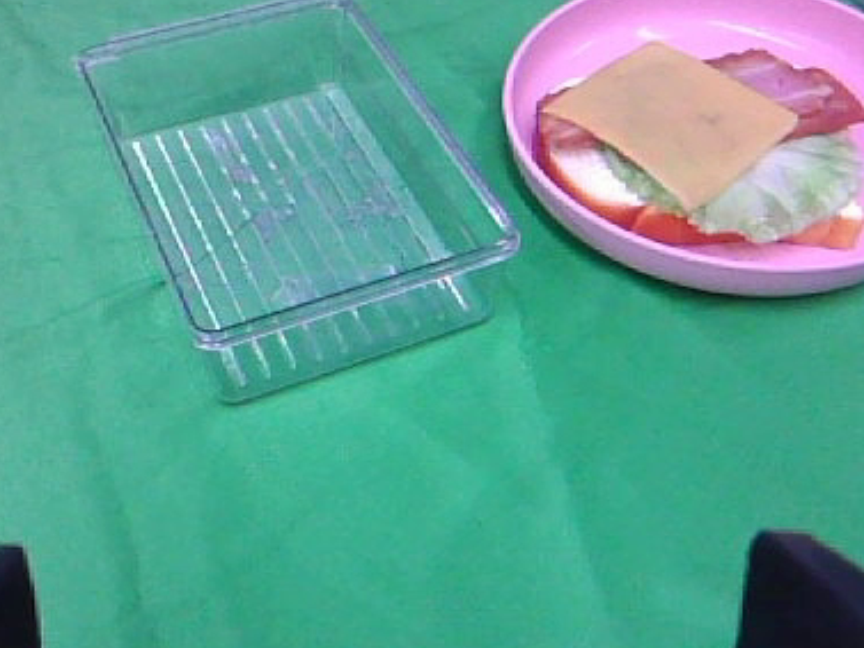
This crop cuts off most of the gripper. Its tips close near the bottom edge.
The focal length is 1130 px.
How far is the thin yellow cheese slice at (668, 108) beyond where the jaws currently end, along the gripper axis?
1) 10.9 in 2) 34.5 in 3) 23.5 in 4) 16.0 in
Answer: 4) 16.0 in
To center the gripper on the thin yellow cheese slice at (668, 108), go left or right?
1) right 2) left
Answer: 1) right
